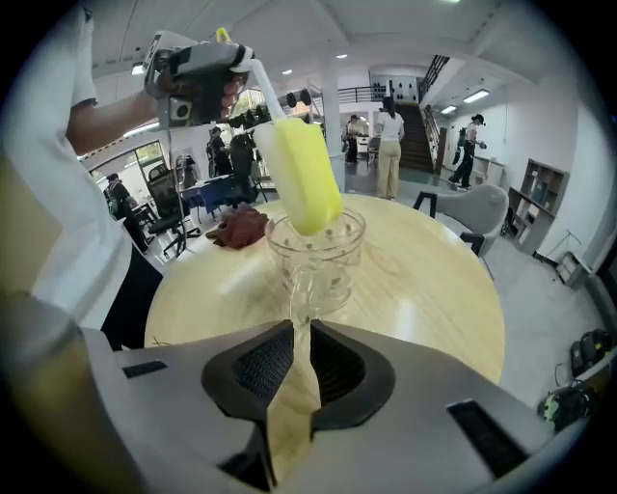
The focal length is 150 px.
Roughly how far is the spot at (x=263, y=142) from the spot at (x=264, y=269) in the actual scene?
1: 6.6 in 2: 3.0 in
1
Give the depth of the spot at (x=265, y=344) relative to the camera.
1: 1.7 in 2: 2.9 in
2
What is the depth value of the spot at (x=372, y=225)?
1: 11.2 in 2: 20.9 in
1
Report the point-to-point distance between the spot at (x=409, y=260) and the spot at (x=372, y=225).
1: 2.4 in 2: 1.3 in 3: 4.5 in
3
